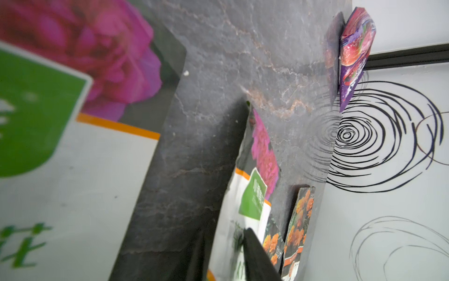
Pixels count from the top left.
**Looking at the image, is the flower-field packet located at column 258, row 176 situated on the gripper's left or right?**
right

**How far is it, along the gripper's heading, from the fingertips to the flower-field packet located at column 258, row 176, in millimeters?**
approximately 20 mm

